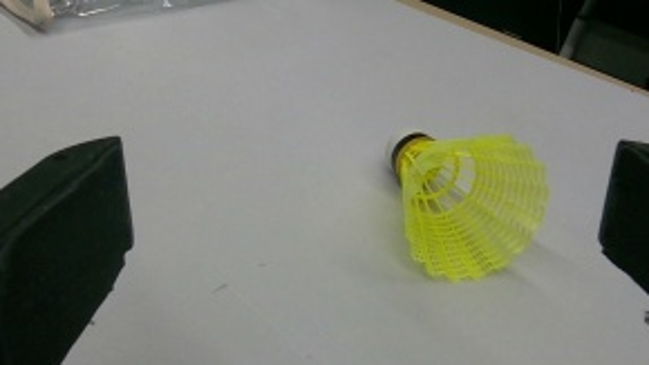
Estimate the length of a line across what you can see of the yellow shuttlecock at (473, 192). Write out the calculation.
True span: about 6.0 cm
Edges: (465, 140), (487, 275)
Apparent span = sqrt((487 - 465)^2 + (275 - 140)^2) = 137 px
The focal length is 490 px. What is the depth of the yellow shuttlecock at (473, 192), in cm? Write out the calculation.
Distance from the camera = focal length * true span / apparent span = 490 * 6.0 / 137 = 21.5 cm
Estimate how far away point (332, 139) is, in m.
0.281
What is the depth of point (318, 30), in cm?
41.8
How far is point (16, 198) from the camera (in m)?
0.065
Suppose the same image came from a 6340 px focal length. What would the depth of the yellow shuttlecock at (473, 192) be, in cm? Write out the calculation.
Distance from the camera = focal length * true span / apparent span = 6340 * 6.0 / 137 = 277.7 cm
